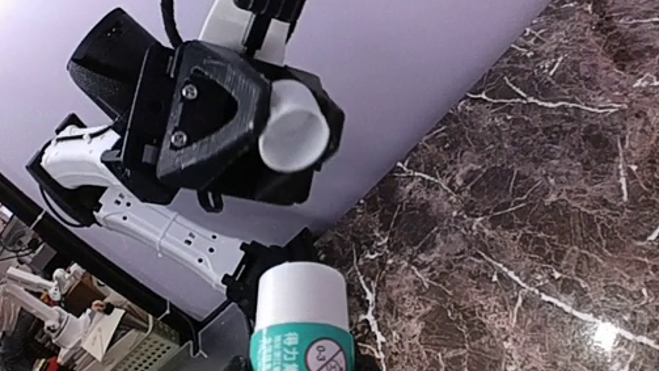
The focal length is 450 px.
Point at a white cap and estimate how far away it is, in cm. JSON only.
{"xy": [299, 290], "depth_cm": 9.3}
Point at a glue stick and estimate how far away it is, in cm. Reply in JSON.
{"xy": [301, 342], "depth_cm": 8.4}
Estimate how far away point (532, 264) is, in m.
0.402
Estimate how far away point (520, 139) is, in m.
0.533
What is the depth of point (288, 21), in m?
0.235
